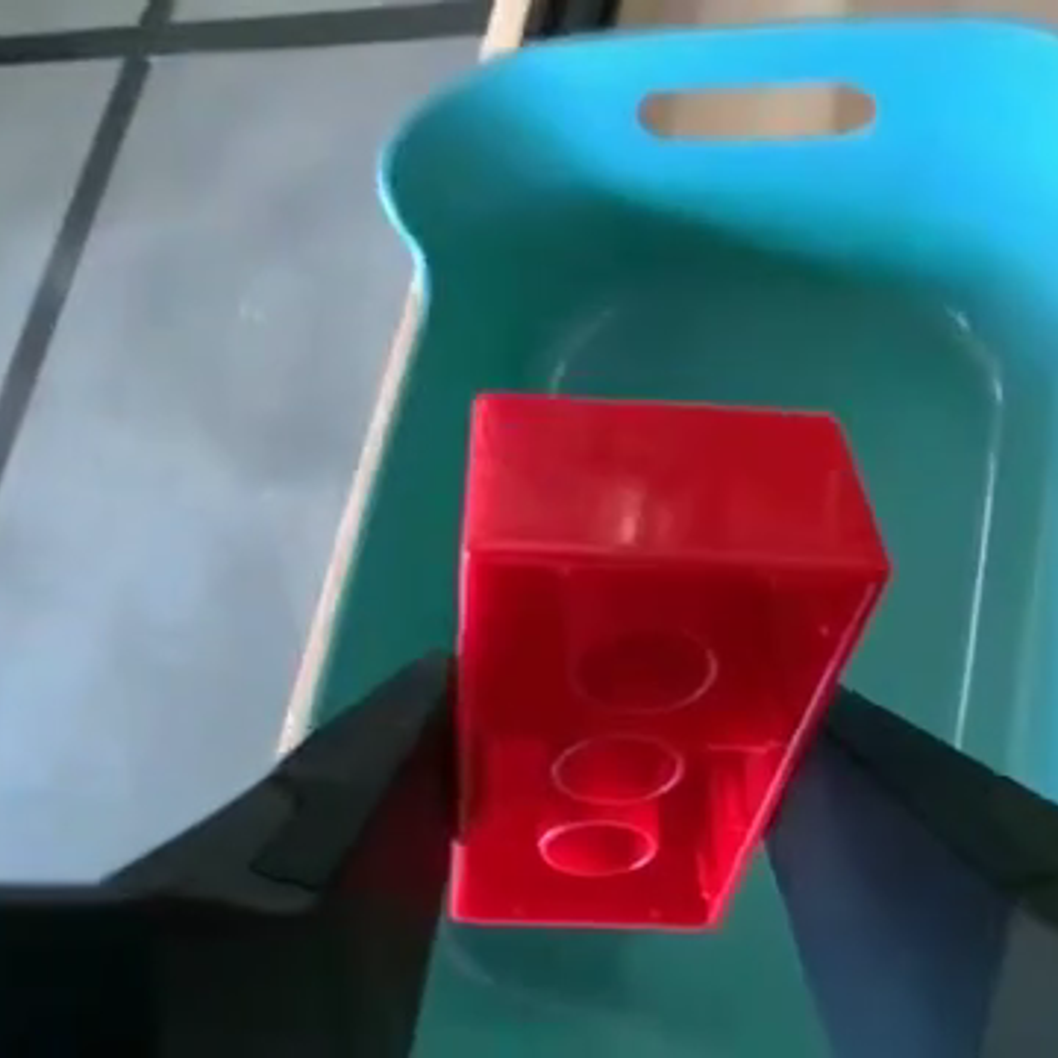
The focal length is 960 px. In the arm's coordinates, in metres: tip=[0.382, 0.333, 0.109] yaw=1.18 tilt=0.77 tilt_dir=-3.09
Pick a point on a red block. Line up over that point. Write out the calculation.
Red block: at (656, 662)
Spot straight below the gripper: (617, 704)
Gap right in the picture: about 0.013 m
Gap up in the picture: about -0.002 m
Picture right, in the arm's axes = (cos(yaw), sin(yaw)) = (cos(1.18), sin(1.18)) = (0.381, 0.925)
Picture up, in the arm's axes = (-sin(yaw), cos(yaw)) = (-0.925, 0.381)
Move = gap right * picture right + gap up * picture up = 0.013 * (0.381, 0.925) + (-0.002) * (-0.925, 0.381) = (0.007, 0.011) m
Target = tip + move = (0.382, 0.333) + (0.007, 0.011) = (0.389, 0.344) m
Length of the move = sqrt(0.007^2 + 0.011^2) = 0.013 m
Lined up before moving (within 0.02 m)? 0.013 < 0.02, so yes
